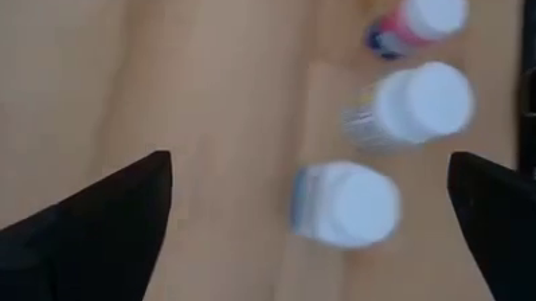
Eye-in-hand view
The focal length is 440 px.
- Is the white bottle near (344, 196)'s width under 20 mm?
- No.
